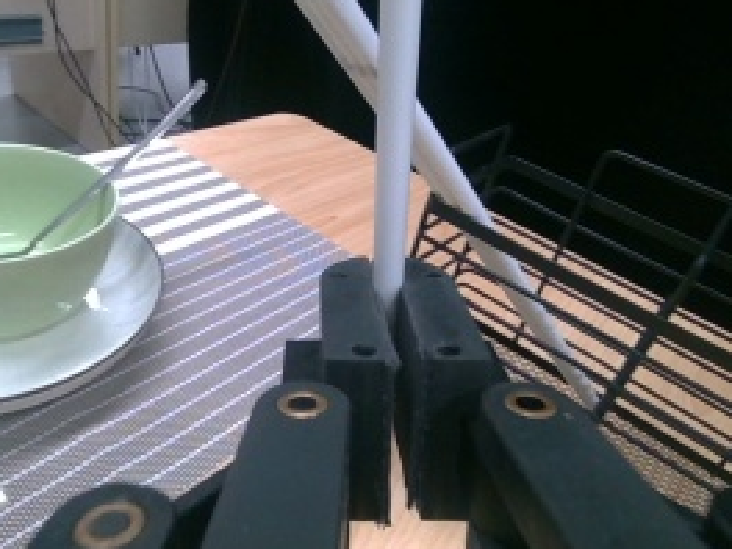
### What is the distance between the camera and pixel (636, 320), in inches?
Approximately 8.6 inches.

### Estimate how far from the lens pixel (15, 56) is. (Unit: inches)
It's 68.1 inches away.

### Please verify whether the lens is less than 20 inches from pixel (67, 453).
yep

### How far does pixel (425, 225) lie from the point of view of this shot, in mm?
Its depth is about 259 millimetres.

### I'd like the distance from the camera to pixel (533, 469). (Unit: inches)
The depth is 2.4 inches.

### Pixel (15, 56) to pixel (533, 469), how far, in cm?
Straight line: 209.8 centimetres.

